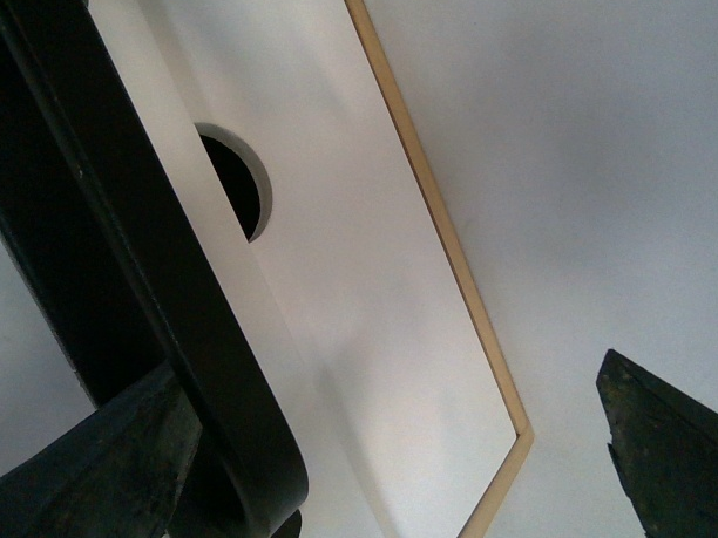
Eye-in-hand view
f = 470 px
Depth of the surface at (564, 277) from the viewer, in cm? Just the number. 20.5
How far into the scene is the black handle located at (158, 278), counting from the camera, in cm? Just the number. 8.4
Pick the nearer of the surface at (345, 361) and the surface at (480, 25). surface at (345, 361)
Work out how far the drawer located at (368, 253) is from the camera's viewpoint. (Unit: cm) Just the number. 18.2
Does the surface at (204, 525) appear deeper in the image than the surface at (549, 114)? no
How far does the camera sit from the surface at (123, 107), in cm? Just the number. 8.7
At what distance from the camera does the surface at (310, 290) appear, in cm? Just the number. 15.6
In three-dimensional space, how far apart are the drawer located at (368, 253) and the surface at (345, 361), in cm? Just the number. 4.4
